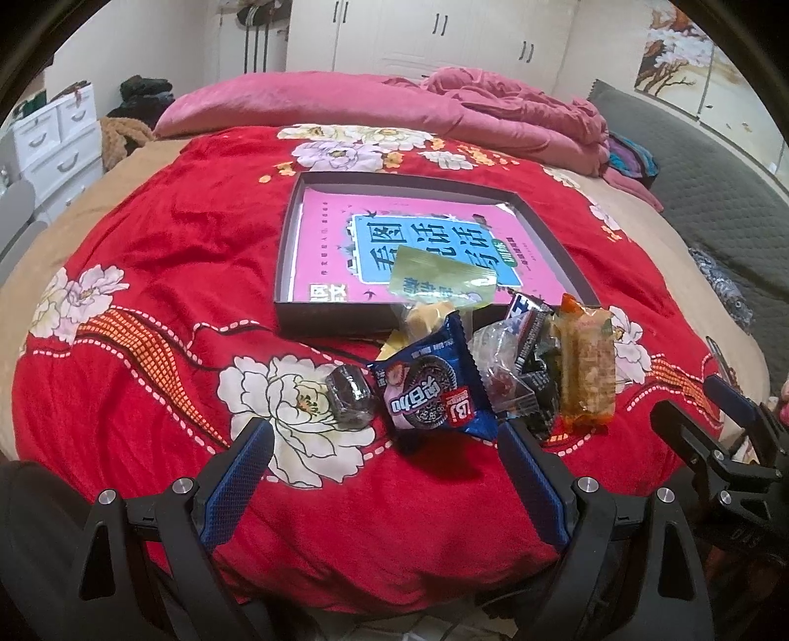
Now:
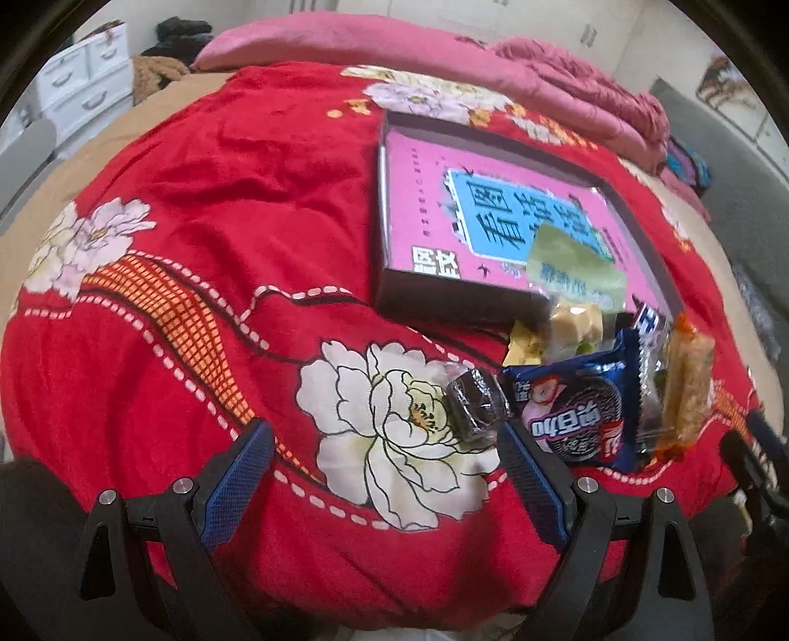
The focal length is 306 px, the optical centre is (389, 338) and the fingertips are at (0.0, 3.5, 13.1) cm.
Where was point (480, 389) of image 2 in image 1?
[345, 379]
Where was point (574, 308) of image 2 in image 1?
[425, 308]
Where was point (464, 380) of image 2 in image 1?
[334, 375]
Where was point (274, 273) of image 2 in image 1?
[206, 315]
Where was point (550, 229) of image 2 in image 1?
[412, 250]
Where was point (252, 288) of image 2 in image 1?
[192, 326]
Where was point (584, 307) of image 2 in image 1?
[434, 306]
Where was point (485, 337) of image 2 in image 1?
[363, 344]
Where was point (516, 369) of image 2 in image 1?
[380, 363]
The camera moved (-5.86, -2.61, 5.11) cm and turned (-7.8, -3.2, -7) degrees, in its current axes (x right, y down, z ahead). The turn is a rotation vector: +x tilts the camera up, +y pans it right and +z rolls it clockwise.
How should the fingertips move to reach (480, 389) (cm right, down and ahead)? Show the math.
In image 1: (345, 379)
Lens distortion: small
With the camera's turn undone = (345, 379) rotated by (7.8, 3.2, 7) degrees = (361, 333)
Shift in x = 361 − 480 = -119 px
Pixels from centre = 361 − 389 = -28 px
Depth = (focal length × move right − pixels from centre × move ahead) / shift = (306 × (-5.86) − (-28) × 5.11) / (-119) = (-1793.16 − (-143.08)) / (-119) = -1650.08 / (-119) = 13.9 cm
Right of the camera ≈ 4.3 cm
Down from the camera ≈ 2.4 cm
From the fingertips = (right, down, depth) − fingertips = (4.3, 2.4, 13.9) − (0.0, 3.5, 13.1) = (4.3, -1.1, 0.8) cm
Is that point where the fingertips would close? maybe
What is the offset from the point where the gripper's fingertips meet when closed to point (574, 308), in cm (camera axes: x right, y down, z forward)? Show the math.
In image 1: (425, 308)
Lens distortion: too large to triangulate
Estimated depth ≈ 13.8 cm
Right of the camera ≈ 9.7 cm
Down from the camera ≈ -1.6 cm
From the fingertips = (right, down, depth) − fingertips = (9.7, -1.6, 13.8) − (0.0, 3.5, 13.1) = (9.7, -5.1, 0.7) cm
Is that point where the fingertips would close? no
